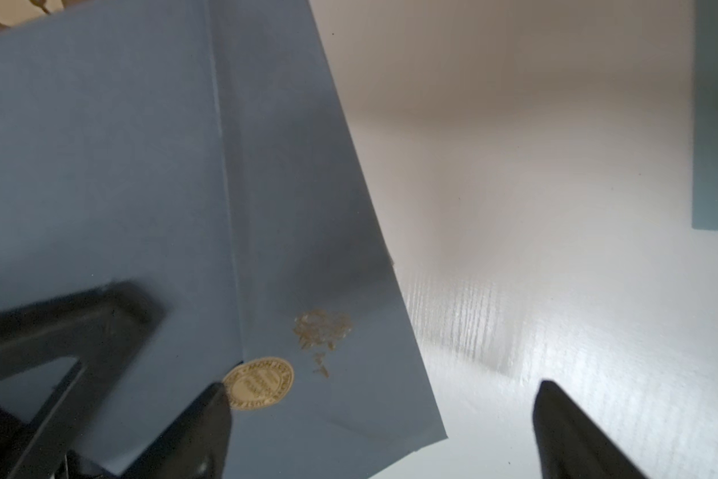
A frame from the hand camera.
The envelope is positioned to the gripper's left.
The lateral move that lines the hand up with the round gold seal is four centimetres left.
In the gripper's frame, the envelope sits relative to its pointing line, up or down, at six centimetres up.
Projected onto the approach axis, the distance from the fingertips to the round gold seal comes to three centimetres.
